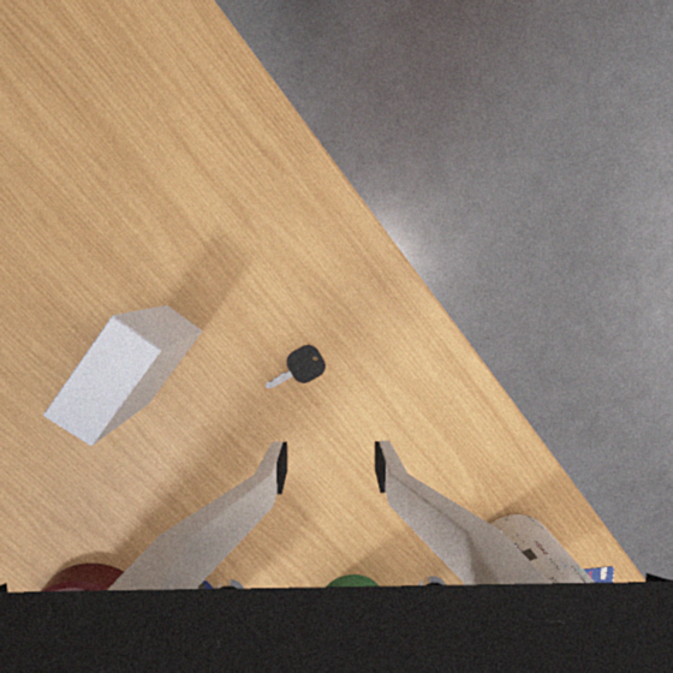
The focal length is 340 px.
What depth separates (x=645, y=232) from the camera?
3.858 feet

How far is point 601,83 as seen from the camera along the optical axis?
1.087m

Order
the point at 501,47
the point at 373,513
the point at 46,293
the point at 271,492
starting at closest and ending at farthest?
the point at 271,492
the point at 46,293
the point at 373,513
the point at 501,47

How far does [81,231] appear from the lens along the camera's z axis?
23.5 cm

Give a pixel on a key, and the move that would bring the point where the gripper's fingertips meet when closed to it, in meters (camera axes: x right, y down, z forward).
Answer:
[301, 367], offset (-0.024, -0.028, 0.109)

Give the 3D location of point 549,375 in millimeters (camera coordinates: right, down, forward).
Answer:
(785, 144, 1251)

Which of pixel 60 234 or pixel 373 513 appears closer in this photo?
pixel 60 234

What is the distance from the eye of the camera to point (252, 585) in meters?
0.290

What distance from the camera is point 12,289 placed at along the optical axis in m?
0.239

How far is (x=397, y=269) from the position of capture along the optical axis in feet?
0.817

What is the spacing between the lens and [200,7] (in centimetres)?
21.5

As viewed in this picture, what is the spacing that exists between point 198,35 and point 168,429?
27.1 cm

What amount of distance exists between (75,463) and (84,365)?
0.434 feet

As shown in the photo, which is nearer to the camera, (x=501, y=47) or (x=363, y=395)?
(x=363, y=395)

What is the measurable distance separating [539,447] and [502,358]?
1.048 meters

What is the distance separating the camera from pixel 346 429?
269mm

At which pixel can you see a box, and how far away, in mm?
[121,371], 185 mm

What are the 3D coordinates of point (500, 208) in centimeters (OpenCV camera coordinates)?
(55.0, -42.9, 114.0)

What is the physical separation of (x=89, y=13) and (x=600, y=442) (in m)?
1.716
